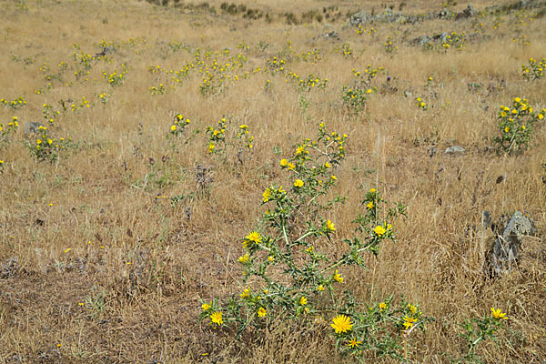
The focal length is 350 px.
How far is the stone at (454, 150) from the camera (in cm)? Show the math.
Edge pixels: (444, 151), (464, 149)
Physical span ≈ 26.3 cm
Span in the image = √((464 − 444)² + (151 − 149)²) = 20 px
Distance from the camera = focal length × physical span ÷ span in the image = 350 × 26.3 ÷ 20 = 460.2 cm
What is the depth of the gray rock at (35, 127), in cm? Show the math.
Edge pixels: (25, 126), (44, 126)
Physical span ≈ 28.6 cm
Span in the image = 44 − 25 = 19 px
Distance from the camera = focal length × physical span ÷ span in the image = 350 × 28.6 ÷ 19 = 526.8 cm
